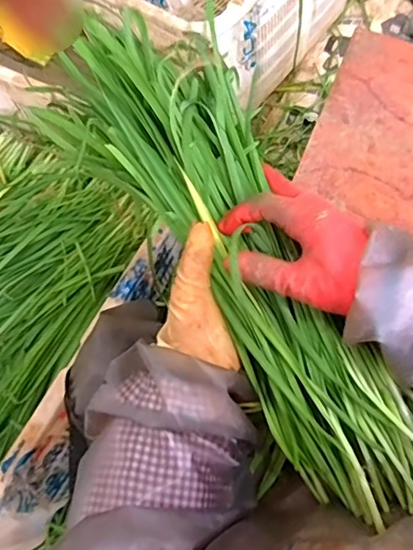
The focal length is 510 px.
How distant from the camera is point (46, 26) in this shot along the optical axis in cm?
138.8

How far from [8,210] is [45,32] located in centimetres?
79.5

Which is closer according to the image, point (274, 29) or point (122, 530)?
point (122, 530)

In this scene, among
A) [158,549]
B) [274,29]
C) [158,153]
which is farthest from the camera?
[274,29]

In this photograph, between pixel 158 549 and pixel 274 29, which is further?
pixel 274 29

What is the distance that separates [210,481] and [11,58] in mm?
1274

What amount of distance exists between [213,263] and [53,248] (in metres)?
0.48

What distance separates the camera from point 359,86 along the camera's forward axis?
0.74m

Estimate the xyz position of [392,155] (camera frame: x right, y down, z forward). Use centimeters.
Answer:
(26.5, -17.1, 69.5)

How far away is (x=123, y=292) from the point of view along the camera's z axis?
0.66m

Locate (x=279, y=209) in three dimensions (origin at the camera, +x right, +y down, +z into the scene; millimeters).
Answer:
(54, -48, 363)

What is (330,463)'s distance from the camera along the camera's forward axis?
40.5 centimetres

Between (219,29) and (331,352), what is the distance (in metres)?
0.70

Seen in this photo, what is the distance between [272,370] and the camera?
0.40m

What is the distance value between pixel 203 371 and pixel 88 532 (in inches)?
5.05

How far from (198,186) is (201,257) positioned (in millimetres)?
63

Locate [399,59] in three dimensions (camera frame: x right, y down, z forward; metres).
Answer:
(0.302, -0.337, 0.757)

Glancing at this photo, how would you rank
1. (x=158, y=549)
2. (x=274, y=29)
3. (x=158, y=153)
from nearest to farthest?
1. (x=158, y=549)
2. (x=158, y=153)
3. (x=274, y=29)

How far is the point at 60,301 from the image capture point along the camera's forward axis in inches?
30.01

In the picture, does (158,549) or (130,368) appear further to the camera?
(130,368)

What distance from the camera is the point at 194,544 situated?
0.36m

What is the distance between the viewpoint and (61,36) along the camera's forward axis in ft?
4.59

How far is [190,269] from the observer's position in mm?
388
